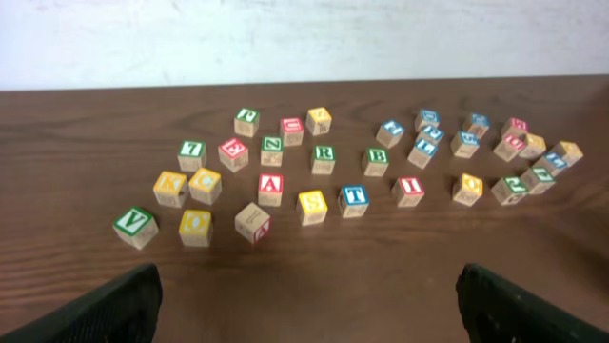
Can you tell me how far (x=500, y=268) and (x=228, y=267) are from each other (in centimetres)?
34.0

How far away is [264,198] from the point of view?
393 mm

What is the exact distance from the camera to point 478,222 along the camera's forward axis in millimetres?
436

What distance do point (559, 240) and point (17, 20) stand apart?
31.98 inches

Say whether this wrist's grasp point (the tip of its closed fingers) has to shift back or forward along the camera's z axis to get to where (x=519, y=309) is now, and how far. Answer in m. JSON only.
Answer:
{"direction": "back", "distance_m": 0.027}

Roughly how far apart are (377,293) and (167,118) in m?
0.394

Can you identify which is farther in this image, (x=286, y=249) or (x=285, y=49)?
(x=285, y=49)

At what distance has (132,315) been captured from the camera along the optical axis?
81mm

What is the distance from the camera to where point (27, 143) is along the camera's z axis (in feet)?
1.369

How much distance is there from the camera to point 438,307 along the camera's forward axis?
351mm

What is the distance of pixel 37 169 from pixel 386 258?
45.9 centimetres

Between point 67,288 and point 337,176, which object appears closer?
point 67,288

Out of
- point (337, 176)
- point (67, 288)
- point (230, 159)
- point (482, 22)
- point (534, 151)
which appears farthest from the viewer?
point (482, 22)

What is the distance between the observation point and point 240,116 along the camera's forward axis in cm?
46.3

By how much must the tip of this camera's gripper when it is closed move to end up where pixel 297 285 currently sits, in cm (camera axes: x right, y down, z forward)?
(-1.0, 9.3, 25.1)

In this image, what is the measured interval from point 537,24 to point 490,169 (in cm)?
36.2

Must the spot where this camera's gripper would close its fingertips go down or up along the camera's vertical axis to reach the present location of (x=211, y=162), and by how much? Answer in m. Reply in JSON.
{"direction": "up", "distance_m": 0.047}

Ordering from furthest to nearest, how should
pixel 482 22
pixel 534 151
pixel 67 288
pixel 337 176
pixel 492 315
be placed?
1. pixel 482 22
2. pixel 534 151
3. pixel 337 176
4. pixel 67 288
5. pixel 492 315

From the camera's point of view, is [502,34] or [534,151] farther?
[502,34]

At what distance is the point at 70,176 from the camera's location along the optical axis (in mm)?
393

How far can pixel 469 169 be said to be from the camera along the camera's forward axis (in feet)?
1.654

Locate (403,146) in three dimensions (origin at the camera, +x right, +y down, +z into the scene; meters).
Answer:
(0.162, -0.043, 0.516)

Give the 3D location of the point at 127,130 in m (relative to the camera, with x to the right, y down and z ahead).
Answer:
(-0.268, -0.062, 0.457)

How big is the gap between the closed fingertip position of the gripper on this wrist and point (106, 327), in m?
0.052

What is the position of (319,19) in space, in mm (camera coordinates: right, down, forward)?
(20, -253, 513)

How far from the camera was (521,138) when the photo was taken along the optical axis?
1.801 ft

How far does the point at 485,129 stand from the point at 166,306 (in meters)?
0.551
